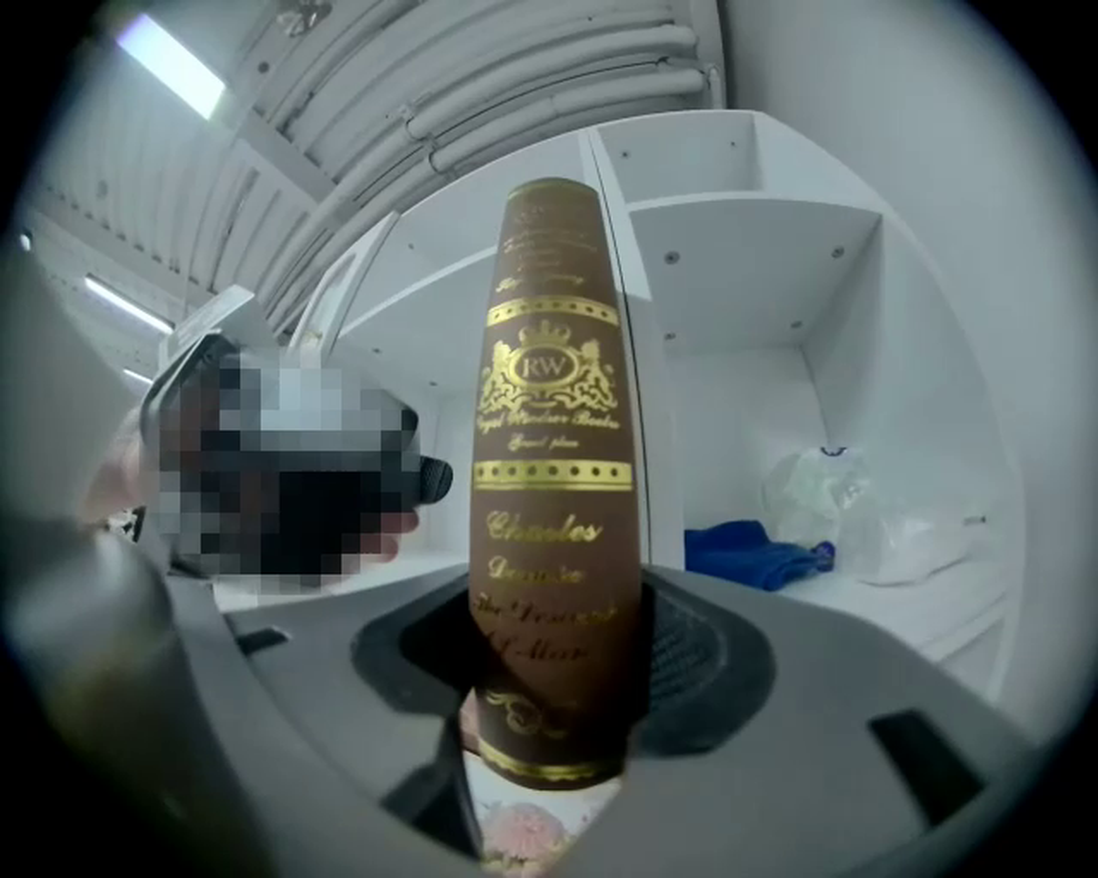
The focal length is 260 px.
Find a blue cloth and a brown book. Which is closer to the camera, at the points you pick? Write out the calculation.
Blue cloth: at (733, 549), depth ≈ 18.4 cm
Brown book: at (555, 565), depth ≈ 6.6 cm
Compare the depths: 6.6 < 18.4
Answer: brown book
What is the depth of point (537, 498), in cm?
7.0
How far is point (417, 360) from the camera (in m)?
0.384
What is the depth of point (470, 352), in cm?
37.0
